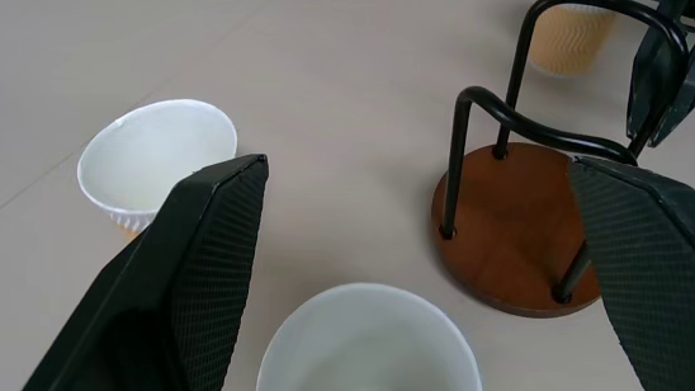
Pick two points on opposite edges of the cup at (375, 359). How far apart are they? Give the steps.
Real size ≈ 7.6 cm
Endpoints: (263, 359), (474, 359)
Size in the image = 474 - 263 = 211 px
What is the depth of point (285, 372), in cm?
19.4
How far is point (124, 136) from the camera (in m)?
0.263
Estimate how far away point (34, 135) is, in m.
0.367
